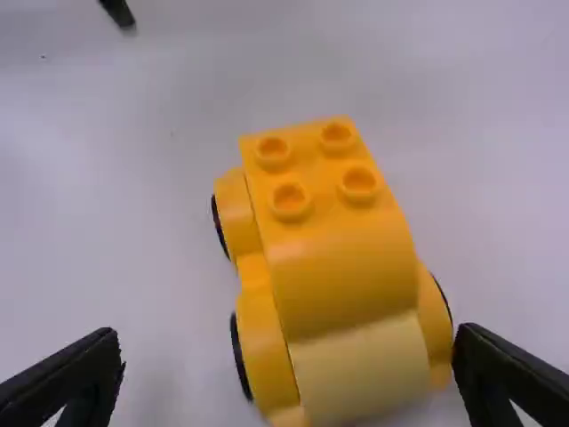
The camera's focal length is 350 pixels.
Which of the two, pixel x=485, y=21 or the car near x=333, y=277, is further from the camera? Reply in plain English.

Pixel x=485, y=21 is further.

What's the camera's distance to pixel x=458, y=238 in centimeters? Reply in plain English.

13.9 cm or so.

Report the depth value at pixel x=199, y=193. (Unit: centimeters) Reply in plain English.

Maybe 16.4 cm.

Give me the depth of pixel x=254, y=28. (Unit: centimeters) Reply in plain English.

I'd estimate 24.7 cm.

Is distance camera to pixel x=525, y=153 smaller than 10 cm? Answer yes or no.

no

